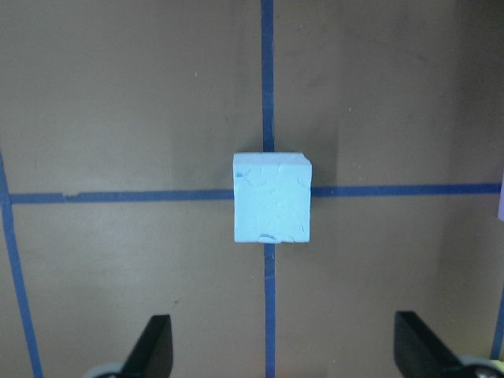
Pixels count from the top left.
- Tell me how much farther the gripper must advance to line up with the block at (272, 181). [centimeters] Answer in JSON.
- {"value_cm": 11.9}
